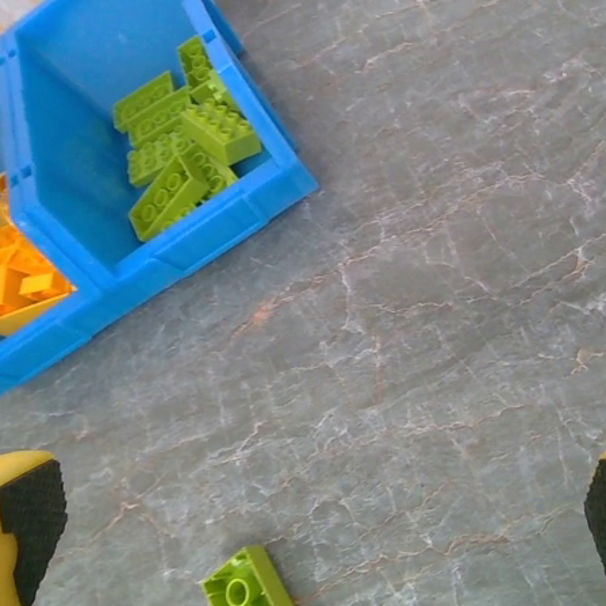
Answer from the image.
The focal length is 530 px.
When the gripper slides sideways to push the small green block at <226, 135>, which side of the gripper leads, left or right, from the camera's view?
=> left
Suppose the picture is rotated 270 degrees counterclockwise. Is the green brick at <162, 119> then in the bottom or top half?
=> top
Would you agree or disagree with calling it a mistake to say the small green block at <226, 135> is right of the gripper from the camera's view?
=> agree
